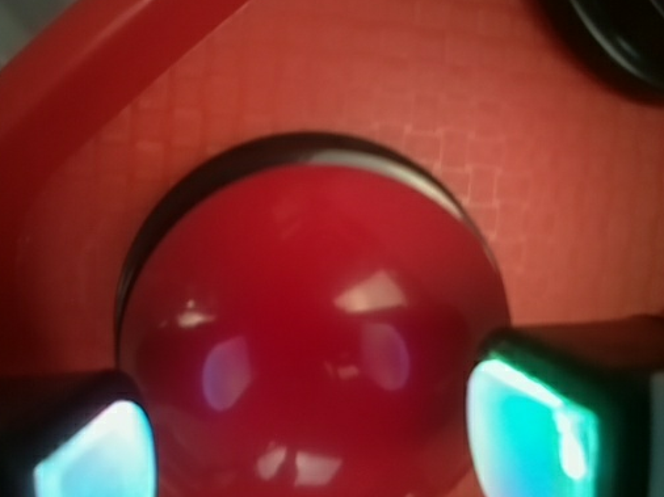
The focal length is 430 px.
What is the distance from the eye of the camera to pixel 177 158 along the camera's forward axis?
10.0 centimetres

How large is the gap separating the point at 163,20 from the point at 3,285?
0.070m

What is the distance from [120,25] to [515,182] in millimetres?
98

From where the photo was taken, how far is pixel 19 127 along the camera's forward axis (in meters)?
0.081

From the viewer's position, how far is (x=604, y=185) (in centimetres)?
11.5

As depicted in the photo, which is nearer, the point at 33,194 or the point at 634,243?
the point at 33,194

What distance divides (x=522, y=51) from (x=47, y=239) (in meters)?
0.126

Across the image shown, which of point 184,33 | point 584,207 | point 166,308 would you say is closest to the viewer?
point 166,308

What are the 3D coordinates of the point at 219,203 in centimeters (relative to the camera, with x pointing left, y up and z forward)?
(1.9, 0.7, 7.2)

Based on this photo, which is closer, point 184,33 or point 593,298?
point 184,33

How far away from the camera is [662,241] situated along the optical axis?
11.9 cm

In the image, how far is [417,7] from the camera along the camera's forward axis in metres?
0.104

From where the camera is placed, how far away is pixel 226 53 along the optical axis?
0.099 m

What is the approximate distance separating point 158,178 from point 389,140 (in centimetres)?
5.6

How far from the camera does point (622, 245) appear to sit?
0.385 feet

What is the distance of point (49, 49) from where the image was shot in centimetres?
7.8

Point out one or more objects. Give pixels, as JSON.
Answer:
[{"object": "red button", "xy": [310, 379]}]

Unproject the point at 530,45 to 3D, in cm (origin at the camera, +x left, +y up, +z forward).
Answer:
(-5.1, 5.2, 10.9)
